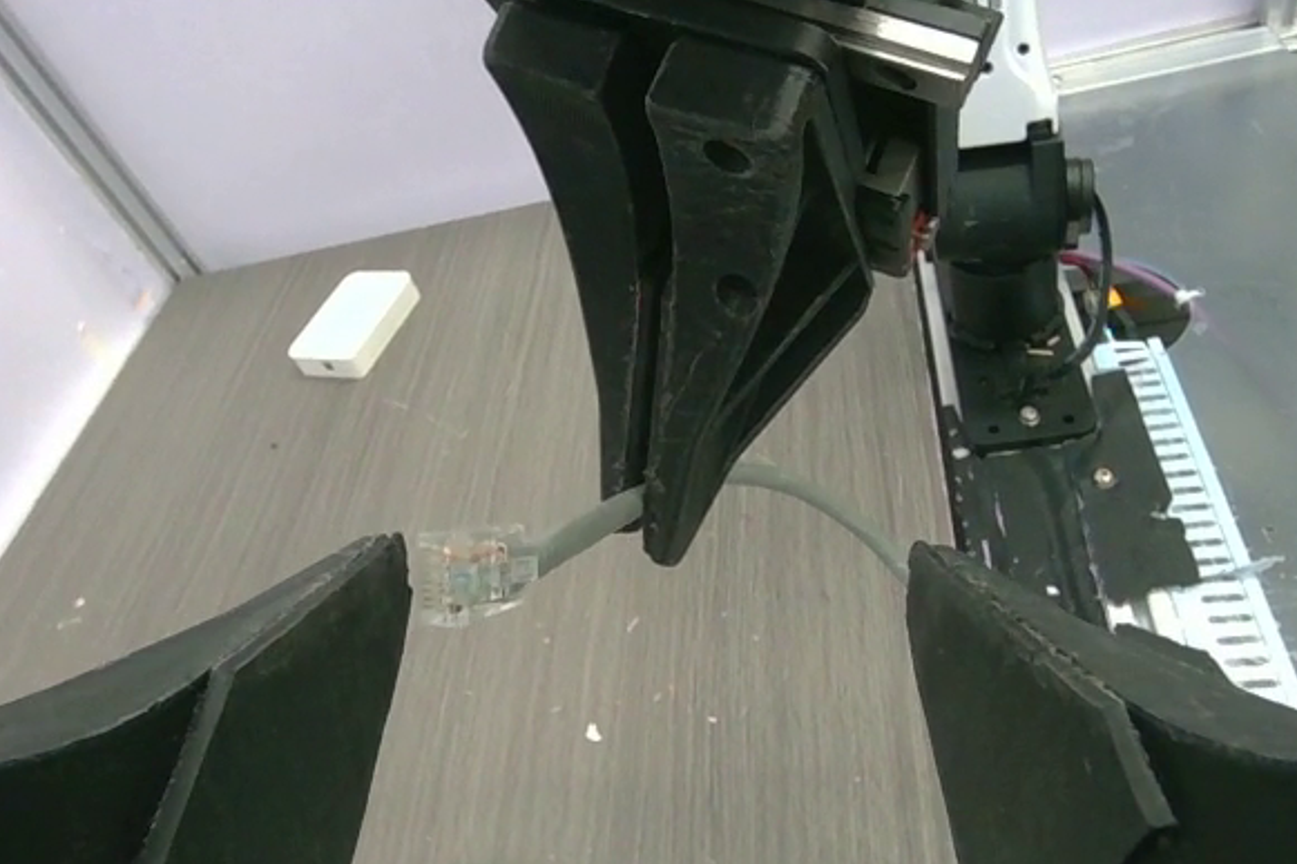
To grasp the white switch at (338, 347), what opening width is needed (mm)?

107mm

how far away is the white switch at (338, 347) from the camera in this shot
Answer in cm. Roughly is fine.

76cm

